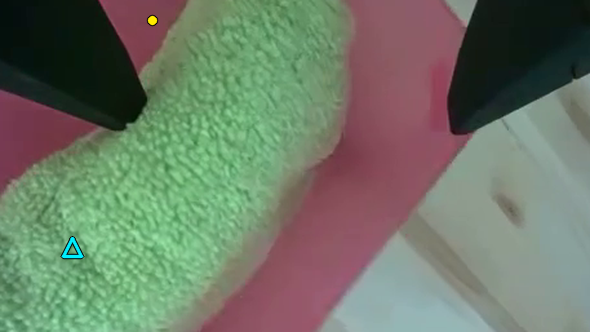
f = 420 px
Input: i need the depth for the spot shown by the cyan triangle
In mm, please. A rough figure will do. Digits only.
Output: 102
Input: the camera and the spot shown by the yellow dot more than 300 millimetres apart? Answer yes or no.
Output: no
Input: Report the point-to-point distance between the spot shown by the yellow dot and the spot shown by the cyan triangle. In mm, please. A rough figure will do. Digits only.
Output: 84
